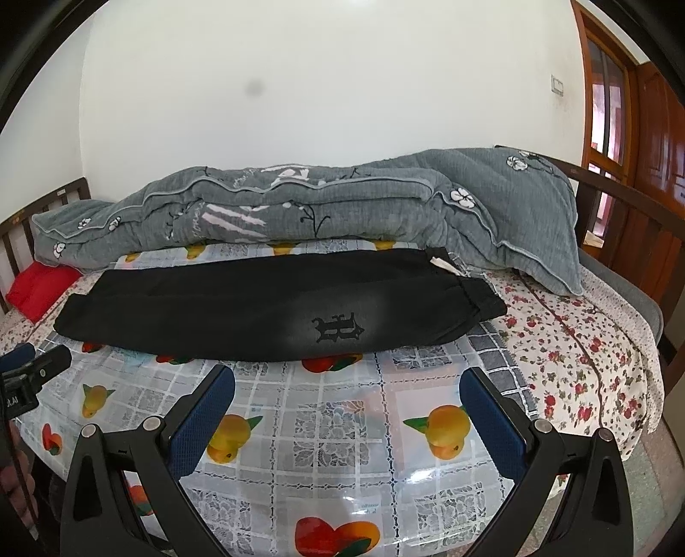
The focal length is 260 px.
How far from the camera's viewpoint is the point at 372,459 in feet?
0.75

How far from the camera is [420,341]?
0.34 m

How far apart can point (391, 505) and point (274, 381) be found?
20.4cm

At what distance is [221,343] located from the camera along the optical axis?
348 millimetres

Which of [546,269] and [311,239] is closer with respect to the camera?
[546,269]

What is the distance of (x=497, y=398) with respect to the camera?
3.12 inches

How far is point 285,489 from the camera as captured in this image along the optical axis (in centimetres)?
20.4

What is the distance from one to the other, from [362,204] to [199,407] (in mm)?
559

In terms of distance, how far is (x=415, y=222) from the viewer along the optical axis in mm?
583

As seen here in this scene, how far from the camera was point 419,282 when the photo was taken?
419mm

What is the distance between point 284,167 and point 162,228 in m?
0.40

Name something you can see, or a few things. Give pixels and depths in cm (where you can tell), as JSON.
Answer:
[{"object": "wooden door", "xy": [655, 142]}, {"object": "dark gothic emblem", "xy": [338, 328], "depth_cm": 35.9}, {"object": "floral bedsheet", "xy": [578, 356]}, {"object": "grey quilt", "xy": [300, 206], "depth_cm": 58.4}]

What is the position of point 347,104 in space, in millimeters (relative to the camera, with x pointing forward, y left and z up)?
(707, 0, 611)

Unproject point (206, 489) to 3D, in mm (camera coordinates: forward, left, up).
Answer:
(188, 148, -206)

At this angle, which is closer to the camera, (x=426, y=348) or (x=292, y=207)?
(x=426, y=348)

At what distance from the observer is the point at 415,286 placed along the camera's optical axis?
0.41 meters

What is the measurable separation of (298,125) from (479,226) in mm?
642

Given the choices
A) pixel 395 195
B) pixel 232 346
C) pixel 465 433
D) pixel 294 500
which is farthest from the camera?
pixel 395 195
